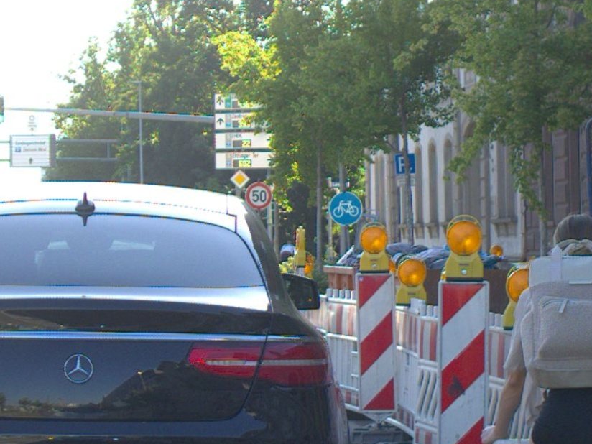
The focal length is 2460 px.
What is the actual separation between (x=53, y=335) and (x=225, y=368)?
593mm

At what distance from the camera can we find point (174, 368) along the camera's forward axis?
825 cm

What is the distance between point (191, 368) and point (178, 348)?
103 millimetres

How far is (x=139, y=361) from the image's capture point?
8261 millimetres

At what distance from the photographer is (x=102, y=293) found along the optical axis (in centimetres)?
848

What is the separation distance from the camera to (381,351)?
18.1 metres

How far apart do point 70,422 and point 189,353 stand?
467 mm

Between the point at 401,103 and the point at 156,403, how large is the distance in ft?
112

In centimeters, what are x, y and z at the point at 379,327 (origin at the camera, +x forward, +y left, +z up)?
(1806, -61, -76)

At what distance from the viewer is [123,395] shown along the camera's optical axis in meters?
8.19

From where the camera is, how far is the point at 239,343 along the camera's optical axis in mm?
8353

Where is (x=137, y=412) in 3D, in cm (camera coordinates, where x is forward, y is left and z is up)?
(828, 53, -64)

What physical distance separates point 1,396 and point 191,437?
65cm

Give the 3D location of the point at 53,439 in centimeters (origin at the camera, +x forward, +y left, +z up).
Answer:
(826, 82, -73)

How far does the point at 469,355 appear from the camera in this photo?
14243 mm

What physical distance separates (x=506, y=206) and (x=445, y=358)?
38.5 m

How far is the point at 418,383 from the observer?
18.4 metres

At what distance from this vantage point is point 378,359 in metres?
18.1
